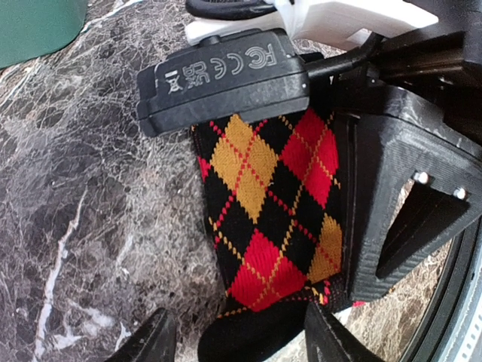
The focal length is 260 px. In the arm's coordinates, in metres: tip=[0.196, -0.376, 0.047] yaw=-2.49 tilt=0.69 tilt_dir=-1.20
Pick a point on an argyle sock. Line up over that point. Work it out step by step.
Argyle sock: pixel (269, 170)
Going straight down, the gripper lands at: (228, 304)
Error right in the image: about 0.022 m
Error up in the image: about 0.069 m
Image right, in the arm's axes = (cos(yaw), sin(yaw)) = (cos(-2.49), sin(-2.49)) = (-0.795, -0.606)
Image up, in the arm's axes = (-sin(yaw), cos(yaw)) = (0.606, -0.795)
Move = error right * image right + error up * image up = 0.022 * (-0.795, -0.606) + 0.069 * (0.606, -0.795) = (0.024, -0.068) m
Goal = tip + move = (0.196, -0.376) + (0.024, -0.068) = (0.220, -0.444) m
Distance to move = sqrt(0.024^2 + (-0.068)^2) = 0.072 m
Already lined up (within 0.02 m)? 0.072 >= 0.02, so no
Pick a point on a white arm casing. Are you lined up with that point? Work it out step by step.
White arm casing: pixel (342, 24)
Going straight down, the gripper lands at: (228, 304)
Error right in the image: about 0.022 m
Error up in the image: about 0.094 m
Image right, in the arm's axes = (cos(yaw), sin(yaw)) = (cos(-2.49), sin(-2.49)) = (-0.795, -0.606)
Image up, in the arm's axes = (-sin(yaw), cos(yaw)) = (0.606, -0.795)
Move = error right * image right + error up * image up = 0.022 * (-0.795, -0.606) + 0.094 * (0.606, -0.795) = (0.039, -0.088) m
Goal = tip + move = (0.196, -0.376) + (0.039, -0.088) = (0.235, -0.464) m
Distance to move = sqrt(0.039^2 + (-0.088)^2) = 0.096 m
Lined up (within 0.02 m)? 0.096 >= 0.02, so no
